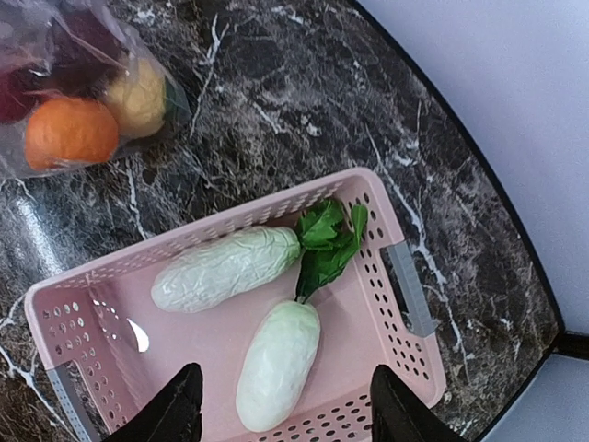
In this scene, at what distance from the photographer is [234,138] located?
1.002 ft

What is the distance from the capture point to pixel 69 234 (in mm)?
268

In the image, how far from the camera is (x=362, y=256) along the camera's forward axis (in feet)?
0.935

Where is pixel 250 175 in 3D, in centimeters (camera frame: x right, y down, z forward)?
(-3.4, -4.5, 30.3)

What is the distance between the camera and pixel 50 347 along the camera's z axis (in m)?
0.181

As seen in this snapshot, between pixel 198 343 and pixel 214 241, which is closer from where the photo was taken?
pixel 214 241

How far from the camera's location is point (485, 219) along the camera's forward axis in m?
0.339

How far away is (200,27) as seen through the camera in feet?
1.043

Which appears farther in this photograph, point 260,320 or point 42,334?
point 260,320

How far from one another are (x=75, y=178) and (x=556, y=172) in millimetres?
547

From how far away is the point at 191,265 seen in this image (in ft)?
0.781

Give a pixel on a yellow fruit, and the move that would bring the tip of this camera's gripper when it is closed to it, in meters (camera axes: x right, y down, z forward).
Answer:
(138, 97), offset (-0.121, -0.154, 0.132)

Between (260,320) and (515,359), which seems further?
(515,359)

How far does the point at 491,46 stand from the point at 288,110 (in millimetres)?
250

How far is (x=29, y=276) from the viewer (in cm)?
25.4

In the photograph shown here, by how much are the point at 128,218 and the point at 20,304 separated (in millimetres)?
164

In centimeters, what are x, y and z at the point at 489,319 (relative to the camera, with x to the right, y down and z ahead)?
(25.3, 12.1, 32.3)

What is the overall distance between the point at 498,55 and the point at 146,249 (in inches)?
15.71
